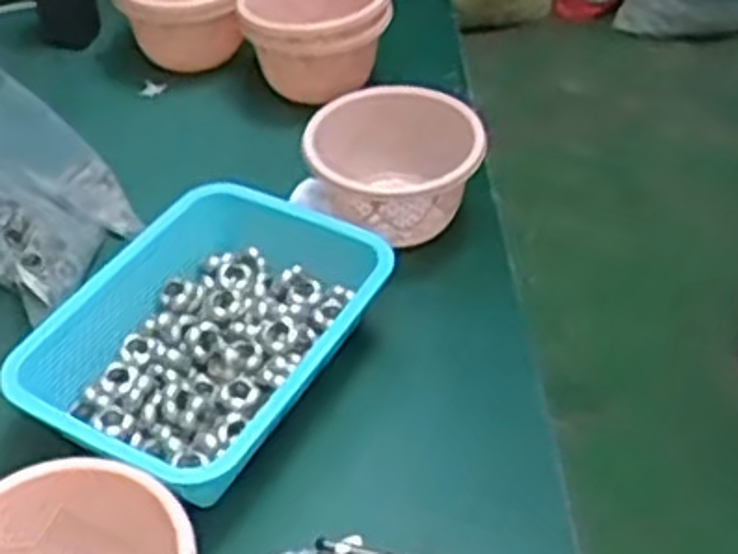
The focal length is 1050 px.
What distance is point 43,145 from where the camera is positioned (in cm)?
86.6

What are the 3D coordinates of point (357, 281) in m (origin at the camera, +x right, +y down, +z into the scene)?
(-0.009, 0.004, 0.805)

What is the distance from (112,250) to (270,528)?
1.013 feet

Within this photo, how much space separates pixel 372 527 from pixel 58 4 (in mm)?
668

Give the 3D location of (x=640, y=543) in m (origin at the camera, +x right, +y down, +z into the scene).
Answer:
(0.388, 0.382, 1.524)

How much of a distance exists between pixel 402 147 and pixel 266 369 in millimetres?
268

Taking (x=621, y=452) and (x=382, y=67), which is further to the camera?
(x=621, y=452)

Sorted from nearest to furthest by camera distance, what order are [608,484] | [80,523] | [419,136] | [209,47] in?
[80,523], [419,136], [209,47], [608,484]

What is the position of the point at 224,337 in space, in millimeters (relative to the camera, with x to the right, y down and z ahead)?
(-109, 45, 780)

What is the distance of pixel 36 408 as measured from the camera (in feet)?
2.206

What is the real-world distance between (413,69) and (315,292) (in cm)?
35.2

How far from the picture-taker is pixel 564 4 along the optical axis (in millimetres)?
2859

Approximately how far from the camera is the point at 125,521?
649mm

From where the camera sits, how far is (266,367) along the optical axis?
757mm

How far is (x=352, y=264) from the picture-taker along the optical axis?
0.800 metres

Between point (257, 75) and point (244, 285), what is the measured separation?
11.99 inches

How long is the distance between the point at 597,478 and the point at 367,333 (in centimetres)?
84.4

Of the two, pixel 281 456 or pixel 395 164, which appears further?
pixel 395 164

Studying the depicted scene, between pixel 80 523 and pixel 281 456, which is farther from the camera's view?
pixel 281 456

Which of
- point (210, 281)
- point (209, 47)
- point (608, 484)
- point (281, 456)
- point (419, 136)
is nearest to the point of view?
point (281, 456)

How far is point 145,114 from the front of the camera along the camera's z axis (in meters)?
1.069

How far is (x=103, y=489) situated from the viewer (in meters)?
0.634

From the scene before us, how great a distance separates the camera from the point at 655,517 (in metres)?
1.533
